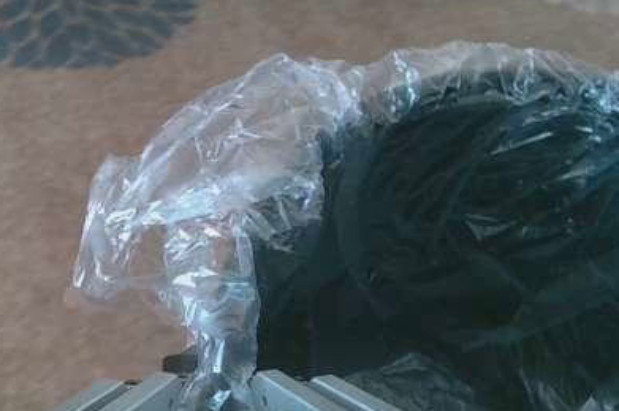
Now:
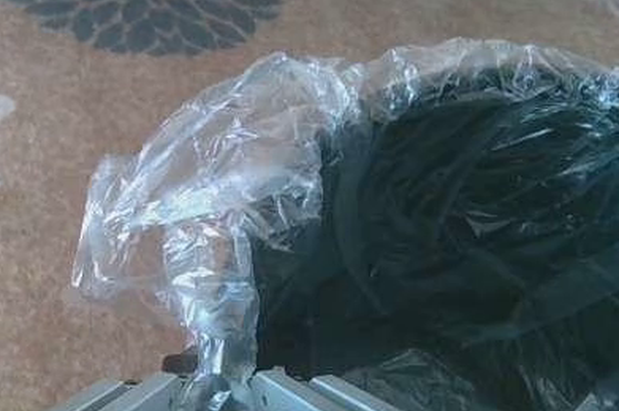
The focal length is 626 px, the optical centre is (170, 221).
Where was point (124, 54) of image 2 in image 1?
[42, 70]
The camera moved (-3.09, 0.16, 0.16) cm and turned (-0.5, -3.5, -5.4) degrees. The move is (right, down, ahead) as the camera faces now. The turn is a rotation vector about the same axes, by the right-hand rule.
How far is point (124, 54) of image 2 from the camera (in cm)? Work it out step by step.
Match in image 1: (42, 70)
Lens distortion: small
Corrected for the turn = (42, 70) rotated by (0.5, 3.5, 5.4) degrees = (96, 56)
Parallax in x = 96 − 124 = -28 px
Pixels from centre = 96 − 170 = -74 px
Depth = (focal length × move right − pixels from centre × move ahead) ÷ parallax = (626 × (-3.09) − (-74) × 0.16) ÷ (-28) = (-1934.34 − (-11.84)) ÷ (-28) = -1922.5 ÷ (-28) = 68.7 cm
